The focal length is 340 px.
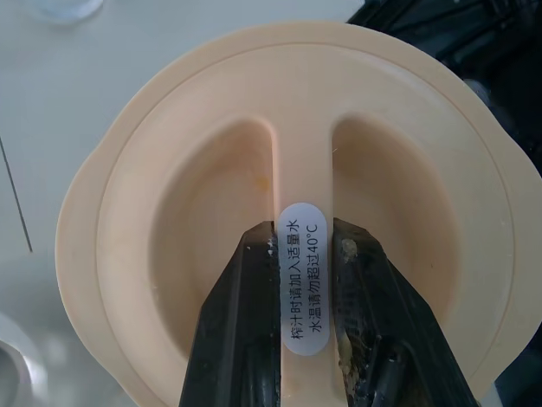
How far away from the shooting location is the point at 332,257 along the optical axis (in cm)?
8.6

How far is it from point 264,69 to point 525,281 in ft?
0.308

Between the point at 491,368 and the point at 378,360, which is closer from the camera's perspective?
the point at 378,360

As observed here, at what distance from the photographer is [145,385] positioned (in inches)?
3.89

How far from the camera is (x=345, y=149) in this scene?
105 millimetres

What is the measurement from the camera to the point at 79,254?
96mm

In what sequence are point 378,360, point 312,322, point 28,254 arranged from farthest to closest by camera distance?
1. point 28,254
2. point 312,322
3. point 378,360

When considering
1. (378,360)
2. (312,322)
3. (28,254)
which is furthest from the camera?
(28,254)

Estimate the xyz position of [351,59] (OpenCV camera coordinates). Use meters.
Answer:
(0.023, -0.041, 0.097)

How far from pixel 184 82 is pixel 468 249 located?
0.305 ft

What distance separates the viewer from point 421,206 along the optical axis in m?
0.102

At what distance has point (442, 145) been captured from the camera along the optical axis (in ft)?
0.318

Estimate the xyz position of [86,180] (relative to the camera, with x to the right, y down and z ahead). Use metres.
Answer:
(-0.054, -0.007, 0.098)

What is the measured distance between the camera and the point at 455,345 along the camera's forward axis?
95mm

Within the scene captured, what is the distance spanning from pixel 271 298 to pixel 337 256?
2.4 cm

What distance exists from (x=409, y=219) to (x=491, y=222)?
0.072 feet

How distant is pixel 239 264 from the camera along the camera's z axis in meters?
0.076

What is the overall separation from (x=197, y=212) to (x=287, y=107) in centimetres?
4.3

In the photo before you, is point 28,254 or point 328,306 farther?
point 28,254

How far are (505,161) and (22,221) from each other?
0.361 metres

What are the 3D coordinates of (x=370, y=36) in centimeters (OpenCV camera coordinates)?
(2.8, -4.7, 9.7)

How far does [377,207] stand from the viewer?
0.367 feet

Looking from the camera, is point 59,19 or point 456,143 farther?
point 59,19
